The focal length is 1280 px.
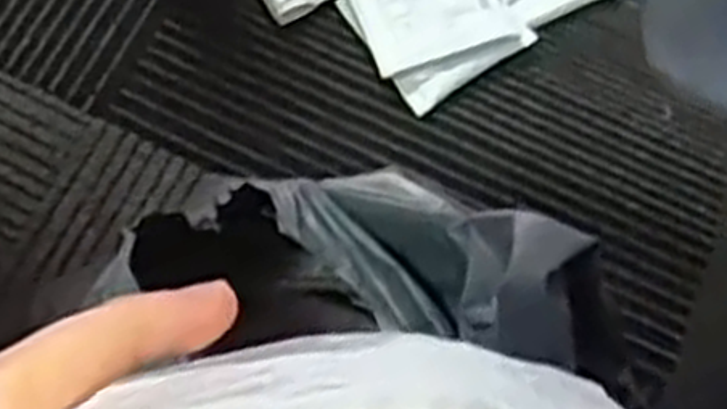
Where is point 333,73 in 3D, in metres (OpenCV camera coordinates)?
(-0.022, -0.097, 0.940)

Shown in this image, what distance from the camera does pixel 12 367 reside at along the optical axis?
0.22 metres

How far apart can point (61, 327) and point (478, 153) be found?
0.70 metres

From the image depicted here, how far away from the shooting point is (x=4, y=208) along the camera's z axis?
0.89 metres

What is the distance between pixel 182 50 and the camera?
0.94m

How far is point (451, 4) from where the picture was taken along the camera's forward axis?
949 millimetres

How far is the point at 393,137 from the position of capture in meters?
0.91

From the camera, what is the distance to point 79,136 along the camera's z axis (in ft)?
2.99

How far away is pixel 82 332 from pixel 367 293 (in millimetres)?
350

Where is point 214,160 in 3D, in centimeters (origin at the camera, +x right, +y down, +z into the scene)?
(-10.7, -3.2, 91.4)

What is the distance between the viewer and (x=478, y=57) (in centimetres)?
94.4

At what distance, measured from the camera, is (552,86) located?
962mm

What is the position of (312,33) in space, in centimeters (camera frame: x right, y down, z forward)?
(-3.8, -12.9, 95.5)

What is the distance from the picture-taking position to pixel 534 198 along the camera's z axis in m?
0.88

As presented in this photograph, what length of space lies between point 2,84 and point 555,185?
0.41m

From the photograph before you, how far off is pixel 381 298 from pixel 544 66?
1.469ft

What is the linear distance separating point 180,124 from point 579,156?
0.947ft

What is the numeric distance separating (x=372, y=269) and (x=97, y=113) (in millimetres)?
418
